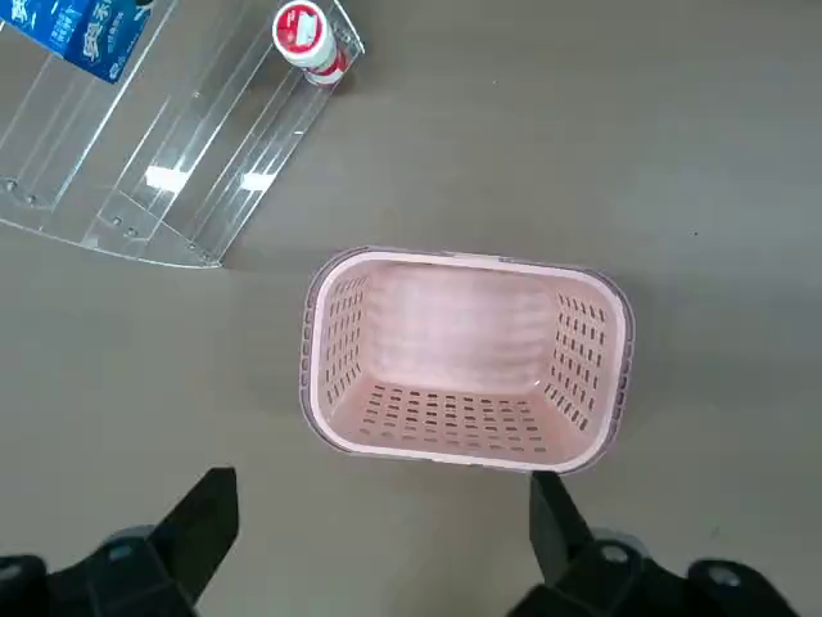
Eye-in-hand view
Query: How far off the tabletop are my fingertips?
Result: approx. 47.5 cm
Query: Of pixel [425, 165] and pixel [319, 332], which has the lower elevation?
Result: pixel [425, 165]
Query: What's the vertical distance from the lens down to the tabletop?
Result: approx. 62.1 cm
